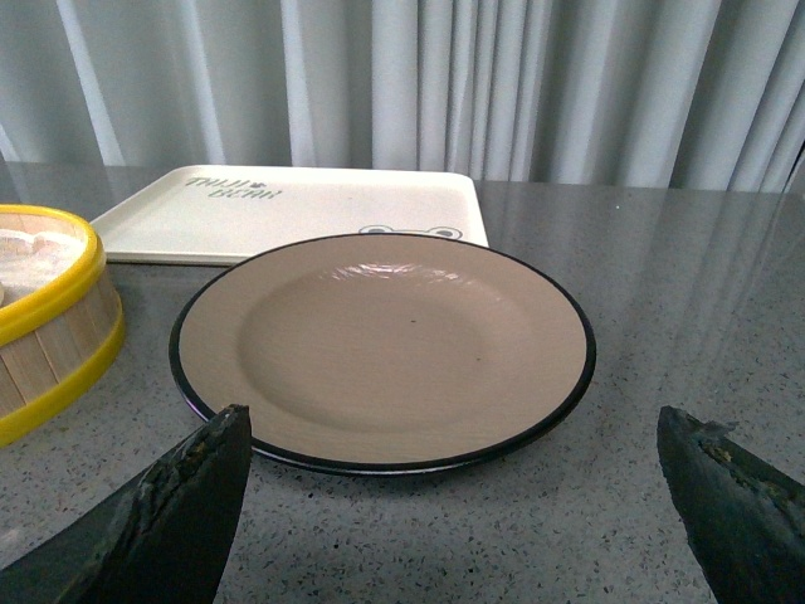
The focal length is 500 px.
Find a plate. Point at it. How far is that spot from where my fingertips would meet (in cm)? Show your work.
Where the fingertips would meet: pixel (442, 420), depth ≈ 10.0 cm
Plate: pixel (384, 352), depth ≈ 30.1 cm
Ahead = object depth - fingertip depth = 30.1 - 10.0 = 20.1 cm
Right of the fingertips ≈ -1.9 cm
Down from the fingertips ≈ 0.4 cm
Distance = √(ahead² + right² + down²) = √(20.1² + (-1.9)² + 0.4²) = 20.2 cm
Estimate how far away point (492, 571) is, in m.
0.198
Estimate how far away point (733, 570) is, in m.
0.079
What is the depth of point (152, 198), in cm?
58.7
